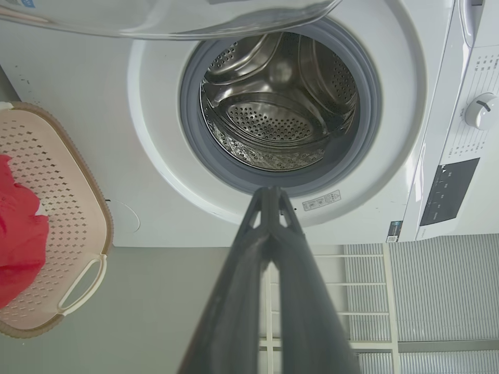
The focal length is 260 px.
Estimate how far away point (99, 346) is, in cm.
62.4
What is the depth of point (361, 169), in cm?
49.4
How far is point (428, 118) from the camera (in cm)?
41.6
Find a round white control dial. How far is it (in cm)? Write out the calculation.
Position in the image: (482, 110)
Edge pixels: (476, 128), (491, 93)
Size in pixels = √((491 − 476)² + (128 − 93)²) = 38 px
True size ≈ 5.6 cm
Depth = focal length × true size / size in pixels = 260 × 5.6 / 38 = 38.3 cm
